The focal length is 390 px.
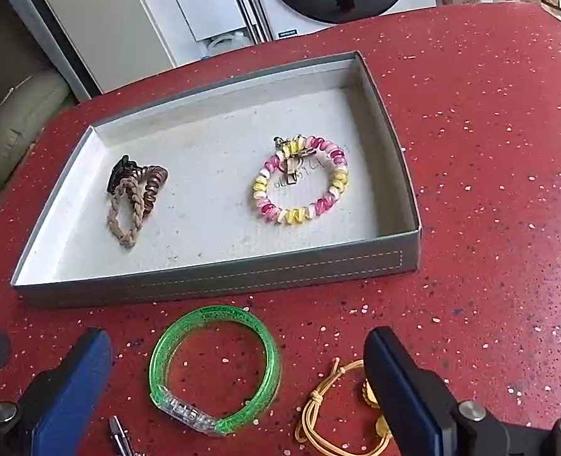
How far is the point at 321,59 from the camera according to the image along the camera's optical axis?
0.326 m

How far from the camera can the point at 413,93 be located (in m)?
0.318

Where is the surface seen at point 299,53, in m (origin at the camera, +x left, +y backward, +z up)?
(-0.027, -0.422, 0.205)

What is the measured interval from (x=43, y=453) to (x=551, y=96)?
1.316ft

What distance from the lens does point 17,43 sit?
106.1 centimetres

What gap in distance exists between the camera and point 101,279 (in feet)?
0.730

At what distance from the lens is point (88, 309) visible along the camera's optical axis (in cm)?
25.8

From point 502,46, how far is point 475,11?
0.103 metres

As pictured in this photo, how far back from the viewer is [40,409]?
6.7 cm

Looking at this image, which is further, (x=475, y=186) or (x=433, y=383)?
(x=475, y=186)

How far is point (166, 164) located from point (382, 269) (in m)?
0.220

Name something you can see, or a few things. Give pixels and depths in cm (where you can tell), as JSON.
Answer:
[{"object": "pink-and-yellow coil bracelet", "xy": [300, 180]}, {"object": "yellow cord tie", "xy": [338, 422]}, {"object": "grey tray", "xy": [222, 281], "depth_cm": 22.1}, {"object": "green bangle", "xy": [215, 369]}]

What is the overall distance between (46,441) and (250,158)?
0.268 metres

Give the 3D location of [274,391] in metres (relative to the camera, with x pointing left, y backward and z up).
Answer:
(0.001, -0.187, -0.084)

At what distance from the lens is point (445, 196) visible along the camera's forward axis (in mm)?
241

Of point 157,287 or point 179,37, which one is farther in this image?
point 179,37

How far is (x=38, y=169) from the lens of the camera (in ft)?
1.435

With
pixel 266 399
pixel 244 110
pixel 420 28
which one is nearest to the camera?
pixel 266 399
